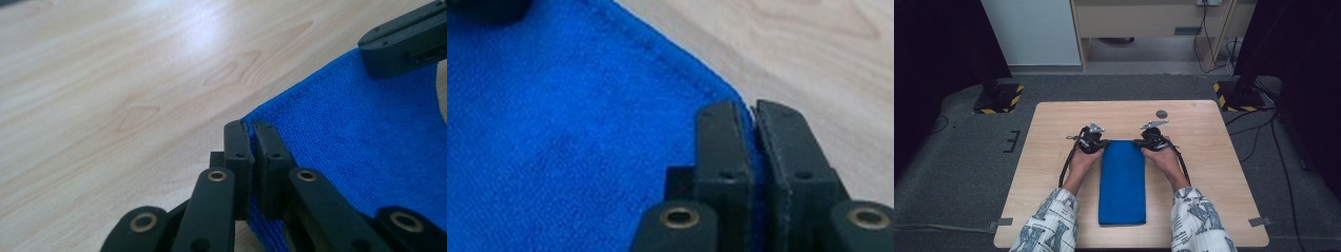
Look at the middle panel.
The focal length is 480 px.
* **depth of the cloth near (512,178):** 14.5 centimeters.
* **the spot at (593,51) z distance from camera:** 14.5 centimeters.
* **Euclidean distance the cloth near (512,178) to the spot at (580,47):** 4.4 centimeters.
* **the spot at (793,220) distance from viewpoint:** 7.5 centimeters.
* **the spot at (837,138) camera depth:** 14.4 centimeters.
